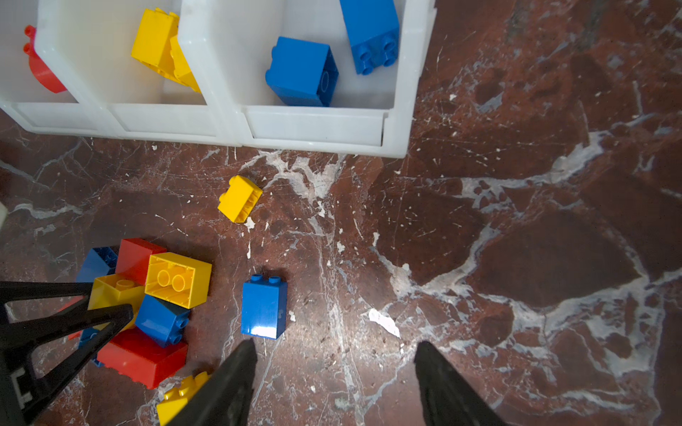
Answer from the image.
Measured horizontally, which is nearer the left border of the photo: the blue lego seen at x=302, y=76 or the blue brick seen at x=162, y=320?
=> The blue brick
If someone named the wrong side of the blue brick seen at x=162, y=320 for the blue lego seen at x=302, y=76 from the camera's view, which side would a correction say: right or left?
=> Right
